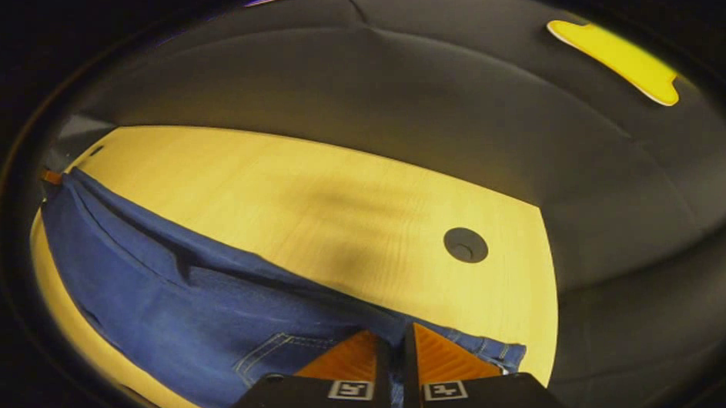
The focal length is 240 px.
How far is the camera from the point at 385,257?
0.215 m

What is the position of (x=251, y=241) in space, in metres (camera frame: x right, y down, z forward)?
(-0.114, 0.037, 0.212)

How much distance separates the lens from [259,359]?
0.375 feet

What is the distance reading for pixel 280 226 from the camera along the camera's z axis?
228 millimetres

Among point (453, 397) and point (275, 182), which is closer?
point (453, 397)

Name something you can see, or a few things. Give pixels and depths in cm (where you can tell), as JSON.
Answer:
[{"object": "jeans", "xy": [155, 301]}, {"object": "stitched pocket", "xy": [271, 350], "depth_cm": 12.3}]

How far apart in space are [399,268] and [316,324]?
10.0cm

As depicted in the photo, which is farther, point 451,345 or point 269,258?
point 269,258

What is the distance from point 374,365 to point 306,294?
9.8 cm

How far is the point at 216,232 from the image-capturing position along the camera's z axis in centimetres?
21.6

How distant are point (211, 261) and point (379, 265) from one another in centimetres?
16.3

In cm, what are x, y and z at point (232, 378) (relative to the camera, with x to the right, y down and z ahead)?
(-10.8, 13.5, 9.8)

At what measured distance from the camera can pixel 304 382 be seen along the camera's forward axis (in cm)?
5.9

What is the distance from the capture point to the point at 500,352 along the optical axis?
13.4 centimetres

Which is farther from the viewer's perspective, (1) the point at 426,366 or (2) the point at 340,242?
(2) the point at 340,242

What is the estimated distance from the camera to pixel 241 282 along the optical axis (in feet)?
0.514

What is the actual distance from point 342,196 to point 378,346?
0.623 feet

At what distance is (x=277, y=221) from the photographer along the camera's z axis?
0.233 metres
